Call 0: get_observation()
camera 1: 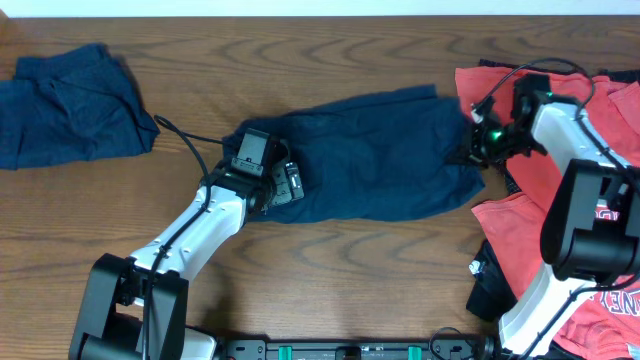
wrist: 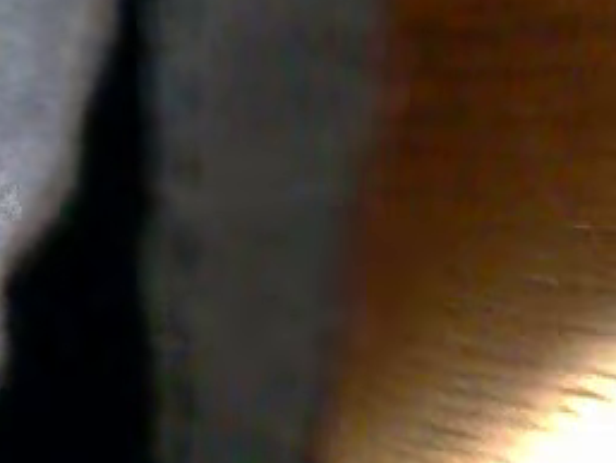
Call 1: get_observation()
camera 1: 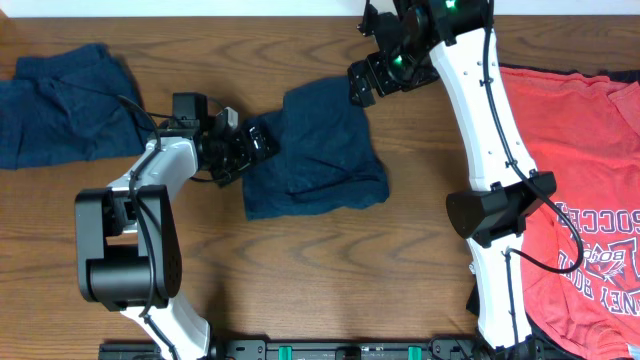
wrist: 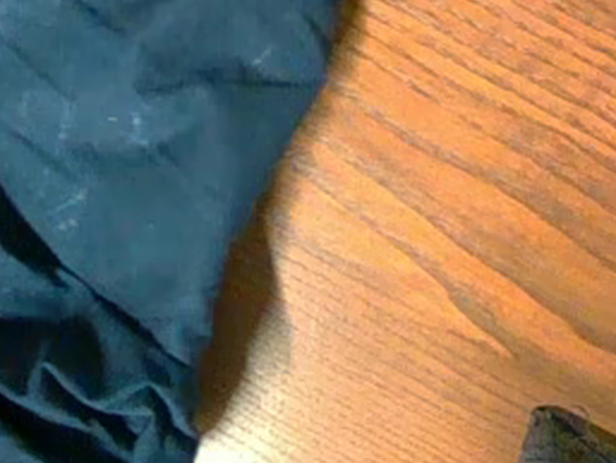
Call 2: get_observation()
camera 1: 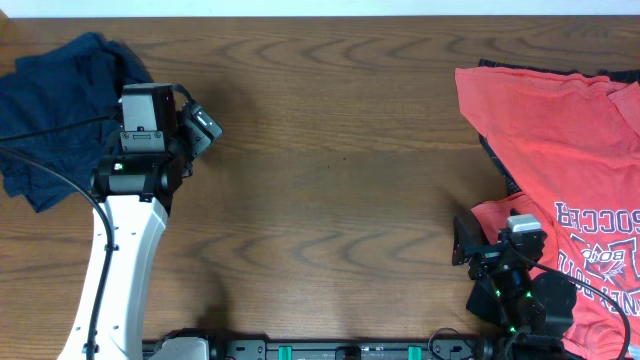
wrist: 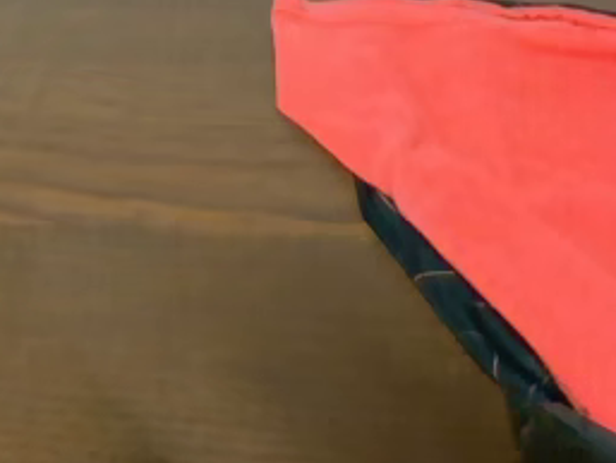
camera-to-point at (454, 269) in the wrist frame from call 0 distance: 11.4 cm
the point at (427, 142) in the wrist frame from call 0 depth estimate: 10.7 cm
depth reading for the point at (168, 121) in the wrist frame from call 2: 37.9 cm
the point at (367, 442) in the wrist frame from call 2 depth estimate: 26.8 cm
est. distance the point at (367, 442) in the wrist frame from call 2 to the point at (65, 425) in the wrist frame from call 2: 10.0 cm
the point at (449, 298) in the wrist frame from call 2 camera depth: 30.4 cm
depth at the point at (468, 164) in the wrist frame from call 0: 10.6 cm
